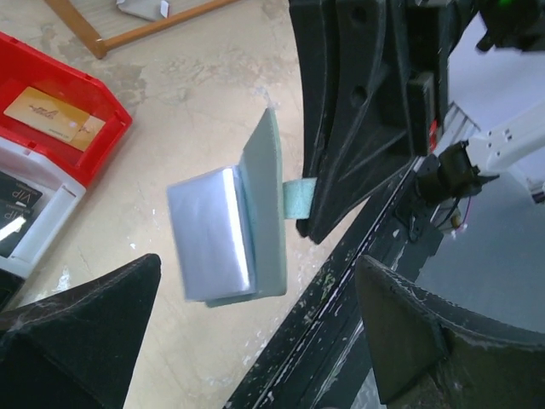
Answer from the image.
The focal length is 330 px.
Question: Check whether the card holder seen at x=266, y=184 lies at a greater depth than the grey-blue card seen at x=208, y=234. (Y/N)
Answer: N

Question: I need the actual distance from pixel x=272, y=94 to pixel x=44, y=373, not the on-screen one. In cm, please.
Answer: 60

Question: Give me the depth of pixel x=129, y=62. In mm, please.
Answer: 530

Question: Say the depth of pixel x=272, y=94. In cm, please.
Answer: 62

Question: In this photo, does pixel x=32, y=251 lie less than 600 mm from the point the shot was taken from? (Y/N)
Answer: Y

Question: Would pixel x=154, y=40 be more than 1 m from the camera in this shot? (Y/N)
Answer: N

